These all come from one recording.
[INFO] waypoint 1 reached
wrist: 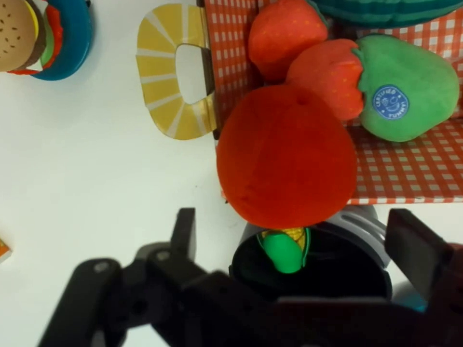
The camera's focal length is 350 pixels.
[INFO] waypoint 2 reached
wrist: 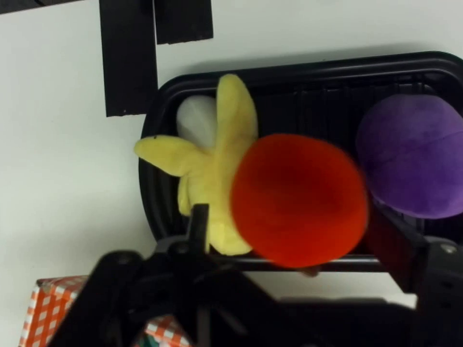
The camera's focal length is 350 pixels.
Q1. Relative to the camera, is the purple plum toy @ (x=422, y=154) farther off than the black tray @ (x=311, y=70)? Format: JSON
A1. {"estimate": false}

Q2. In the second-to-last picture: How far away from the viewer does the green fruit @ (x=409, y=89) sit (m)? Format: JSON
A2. {"estimate_m": 0.233}

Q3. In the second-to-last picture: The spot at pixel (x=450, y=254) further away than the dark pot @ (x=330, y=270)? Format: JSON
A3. {"estimate": false}

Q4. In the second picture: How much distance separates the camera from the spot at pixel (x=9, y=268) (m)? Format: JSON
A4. {"estimate_m": 0.333}

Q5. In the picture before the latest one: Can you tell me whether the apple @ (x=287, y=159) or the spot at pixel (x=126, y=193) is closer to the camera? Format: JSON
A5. {"estimate": "apple @ (x=287, y=159)"}

